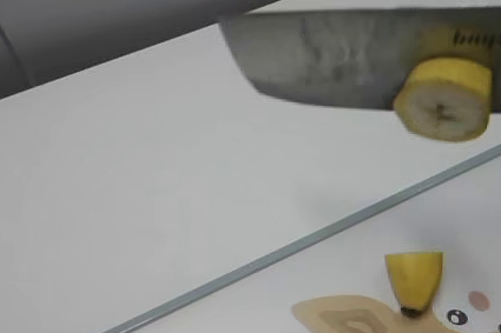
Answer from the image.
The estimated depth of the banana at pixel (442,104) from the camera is 24 cm.
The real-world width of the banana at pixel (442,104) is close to 4 cm.
